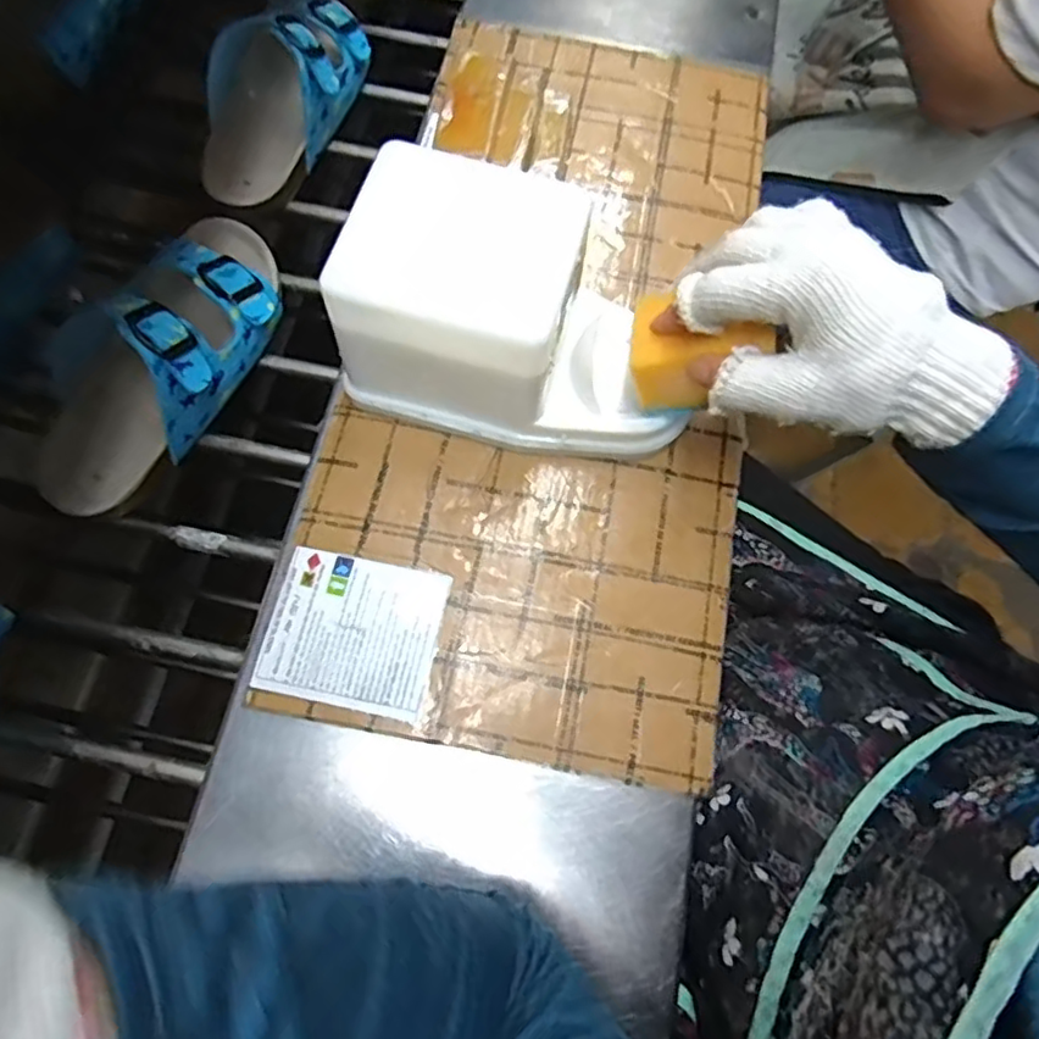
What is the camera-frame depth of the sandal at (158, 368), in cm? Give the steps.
Opposite edges: (34, 468), (279, 273)
True size across the line of sight ≈ 18.9 cm
Apparent size = √((279 - 34)² + (468 - 273)²) = 313 px
Focal length ≈ 720 px
Distance from the camera = focal length · true size / apparent size = 720 · 18.9 / 313 = 43.5 cm
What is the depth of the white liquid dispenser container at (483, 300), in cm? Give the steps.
Opposite edges: (382, 147), (680, 433)
True size across the line of sight ≈ 21.6 cm
Apparent size = √((680 - 382)² + (433 - 147)²) = 413 px
Distance from the camera = focal length · true size / apparent size = 720 · 21.6 / 413 = 37.7 cm
